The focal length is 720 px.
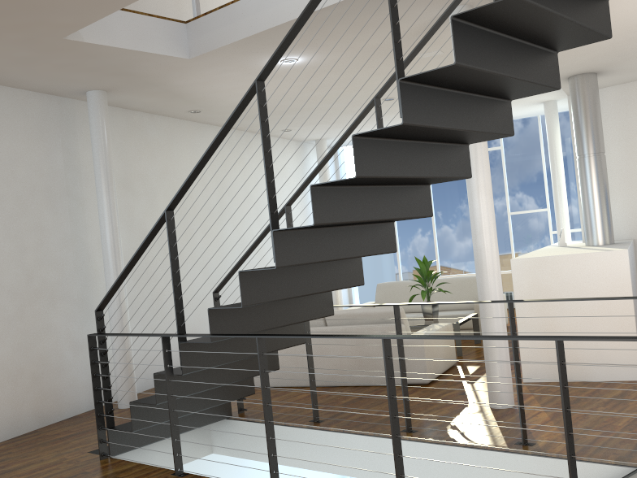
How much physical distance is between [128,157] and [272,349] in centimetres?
283

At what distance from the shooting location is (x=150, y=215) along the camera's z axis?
6.40 metres

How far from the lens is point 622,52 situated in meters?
4.99

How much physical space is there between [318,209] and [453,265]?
6.82 meters

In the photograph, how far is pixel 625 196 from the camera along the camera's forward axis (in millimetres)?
6265

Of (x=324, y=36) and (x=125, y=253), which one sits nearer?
(x=324, y=36)

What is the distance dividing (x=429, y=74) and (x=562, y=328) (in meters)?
2.73

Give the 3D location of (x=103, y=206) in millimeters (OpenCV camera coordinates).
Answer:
(-1615, -247, 5464)

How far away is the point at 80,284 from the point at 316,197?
10.4 feet

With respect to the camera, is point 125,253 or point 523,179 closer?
point 125,253

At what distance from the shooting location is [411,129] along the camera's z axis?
2825 millimetres

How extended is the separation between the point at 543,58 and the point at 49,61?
309 centimetres

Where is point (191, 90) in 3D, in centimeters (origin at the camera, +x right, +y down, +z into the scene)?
(-101, -119, 579)

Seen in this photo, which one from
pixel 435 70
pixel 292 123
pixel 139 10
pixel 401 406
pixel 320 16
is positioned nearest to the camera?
pixel 435 70

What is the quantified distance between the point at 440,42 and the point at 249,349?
258cm

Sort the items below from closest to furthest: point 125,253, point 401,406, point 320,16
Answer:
point 320,16
point 401,406
point 125,253

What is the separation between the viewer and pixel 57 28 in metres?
3.98

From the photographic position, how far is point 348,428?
4166 mm

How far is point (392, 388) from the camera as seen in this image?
2.74m

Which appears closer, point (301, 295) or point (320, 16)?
point (301, 295)

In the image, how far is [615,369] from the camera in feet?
15.2

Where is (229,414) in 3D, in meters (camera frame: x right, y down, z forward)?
(-0.59, 1.16, 4.79)

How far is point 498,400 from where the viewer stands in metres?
4.24
